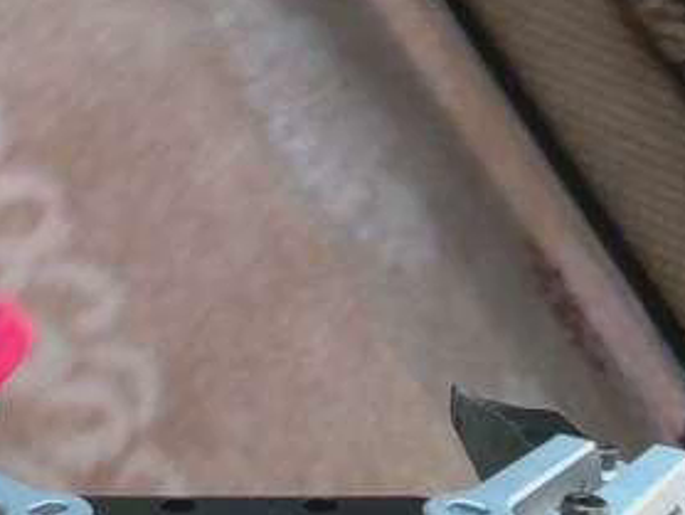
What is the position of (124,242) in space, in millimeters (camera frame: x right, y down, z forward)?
(-103, -7, 448)

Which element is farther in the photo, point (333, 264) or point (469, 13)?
point (469, 13)

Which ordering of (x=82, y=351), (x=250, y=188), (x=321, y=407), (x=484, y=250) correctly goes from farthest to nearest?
(x=484, y=250) > (x=250, y=188) > (x=321, y=407) > (x=82, y=351)

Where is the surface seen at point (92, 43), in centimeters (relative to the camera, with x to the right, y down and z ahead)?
(-13.9, -12.0, 51.9)

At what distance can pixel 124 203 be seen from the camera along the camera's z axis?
466mm

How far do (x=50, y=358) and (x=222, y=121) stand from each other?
295mm

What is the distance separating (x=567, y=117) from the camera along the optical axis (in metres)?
1.773

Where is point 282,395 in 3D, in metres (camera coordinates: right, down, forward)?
(-0.033, 0.072, 0.511)

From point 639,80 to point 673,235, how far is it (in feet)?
0.930

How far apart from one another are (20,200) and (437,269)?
521 millimetres

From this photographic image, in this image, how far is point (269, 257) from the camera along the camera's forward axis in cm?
58.1

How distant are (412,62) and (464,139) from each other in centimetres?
12.1

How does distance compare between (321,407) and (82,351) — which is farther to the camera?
(321,407)

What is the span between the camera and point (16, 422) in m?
0.328

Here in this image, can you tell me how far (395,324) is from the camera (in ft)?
2.335

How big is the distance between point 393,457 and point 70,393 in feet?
0.891

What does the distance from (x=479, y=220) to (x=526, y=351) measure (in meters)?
0.187

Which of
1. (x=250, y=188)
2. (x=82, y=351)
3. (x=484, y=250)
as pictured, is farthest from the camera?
(x=484, y=250)

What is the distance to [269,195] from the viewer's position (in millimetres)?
628

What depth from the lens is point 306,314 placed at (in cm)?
58.7

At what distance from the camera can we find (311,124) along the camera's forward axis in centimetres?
78.0

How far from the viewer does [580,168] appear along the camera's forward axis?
1.804 meters
